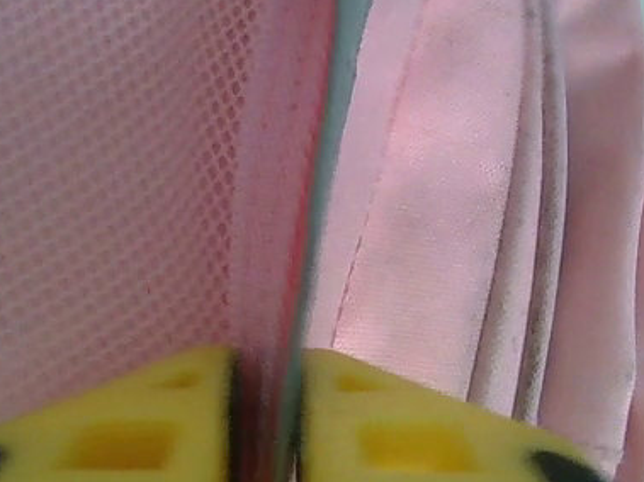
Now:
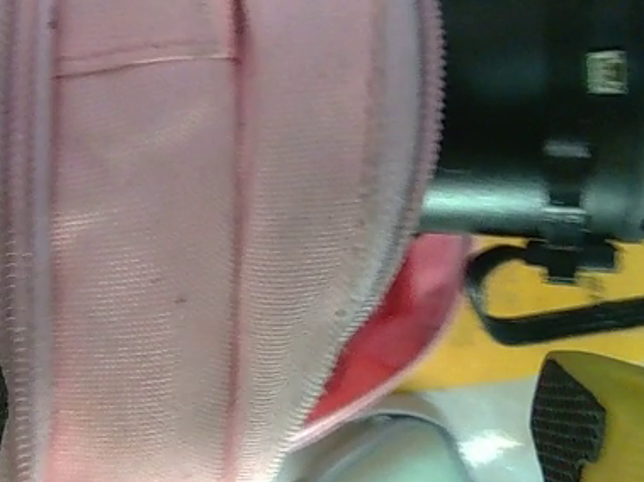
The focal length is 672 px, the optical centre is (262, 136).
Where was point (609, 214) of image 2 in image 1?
moved
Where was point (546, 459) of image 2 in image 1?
on the gripper
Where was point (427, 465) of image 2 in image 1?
out of view
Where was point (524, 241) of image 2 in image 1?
on the gripper
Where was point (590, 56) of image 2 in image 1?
out of view
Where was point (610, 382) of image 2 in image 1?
on the gripper
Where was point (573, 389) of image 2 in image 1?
on the gripper
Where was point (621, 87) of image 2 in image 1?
out of view
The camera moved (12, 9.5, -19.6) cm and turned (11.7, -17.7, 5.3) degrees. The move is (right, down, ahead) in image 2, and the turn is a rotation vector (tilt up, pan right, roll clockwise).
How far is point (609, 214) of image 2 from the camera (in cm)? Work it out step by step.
In image 1: it moved, so can't triangulate
Depth ≈ 11.3 cm
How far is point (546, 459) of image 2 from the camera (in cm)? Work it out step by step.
In image 1: it moves with the camera, so can't triangulate
Depth ≈ 9.1 cm
